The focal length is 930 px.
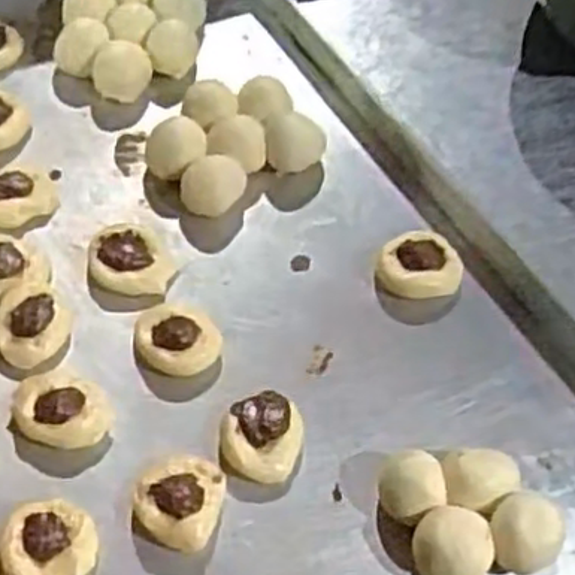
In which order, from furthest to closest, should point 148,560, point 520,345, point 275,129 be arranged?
point 275,129 → point 520,345 → point 148,560

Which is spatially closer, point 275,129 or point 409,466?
point 409,466

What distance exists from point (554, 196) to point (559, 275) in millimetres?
76

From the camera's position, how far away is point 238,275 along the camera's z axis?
25.52 inches

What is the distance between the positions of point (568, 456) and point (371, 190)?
239 mm

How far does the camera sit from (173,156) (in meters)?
0.69

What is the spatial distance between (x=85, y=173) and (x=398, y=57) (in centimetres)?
28.3

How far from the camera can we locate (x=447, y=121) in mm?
762

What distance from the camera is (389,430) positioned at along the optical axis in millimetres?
581

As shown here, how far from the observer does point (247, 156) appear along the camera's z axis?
693 mm

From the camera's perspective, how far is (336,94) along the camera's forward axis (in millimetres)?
758

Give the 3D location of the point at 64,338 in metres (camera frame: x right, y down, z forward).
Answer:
(-0.147, 0.034, 0.601)

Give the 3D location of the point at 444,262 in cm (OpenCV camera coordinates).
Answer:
(10.5, -1.6, 65.1)

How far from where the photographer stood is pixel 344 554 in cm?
52.8

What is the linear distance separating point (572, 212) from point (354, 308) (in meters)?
0.18

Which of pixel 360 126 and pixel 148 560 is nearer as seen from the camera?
pixel 148 560

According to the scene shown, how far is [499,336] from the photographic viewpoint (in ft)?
2.09

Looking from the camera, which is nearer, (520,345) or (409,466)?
(409,466)

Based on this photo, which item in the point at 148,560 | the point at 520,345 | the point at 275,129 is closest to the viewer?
the point at 148,560

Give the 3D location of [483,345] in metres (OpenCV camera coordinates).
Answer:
(0.127, 0.040, 0.629)

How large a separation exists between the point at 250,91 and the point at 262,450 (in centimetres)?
29.8

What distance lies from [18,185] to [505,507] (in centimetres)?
39.5

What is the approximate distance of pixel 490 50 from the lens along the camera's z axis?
2.658 ft
